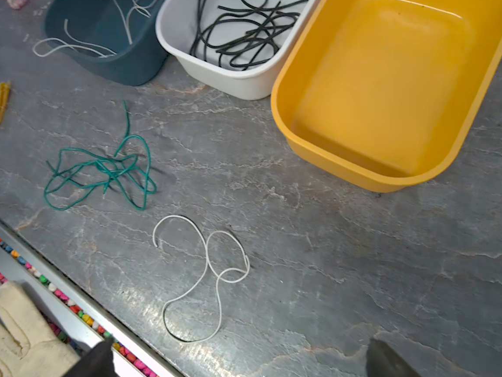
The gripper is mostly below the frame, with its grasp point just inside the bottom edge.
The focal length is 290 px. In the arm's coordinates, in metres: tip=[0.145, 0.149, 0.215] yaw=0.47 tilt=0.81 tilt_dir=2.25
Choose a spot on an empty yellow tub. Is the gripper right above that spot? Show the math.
Empty yellow tub: pixel (382, 73)
Where the gripper would land: (281, 314)
Offset right in the picture ≈ 0.125 m
Offset up in the picture ≈ 0.236 m
Picture right, in the arm's axes = (cos(yaw), sin(yaw)) = (cos(0.47), sin(0.47)) = (0.892, 0.453)
Picture up, in the arm's axes = (-sin(yaw), cos(yaw)) = (-0.453, 0.892)
Move = offset right * picture right + offset up * picture up = 0.125 * (0.892, 0.453) + 0.236 * (-0.453, 0.892) = (0.005, 0.267) m
New position = tip + move = (0.145, 0.149) + (0.005, 0.267) = (0.150, 0.416) m
Length of the move = sqrt(0.005^2 + 0.267^2) = 0.267 m
Lined up (within 0.02 m)? 0.267 >= 0.02, so no
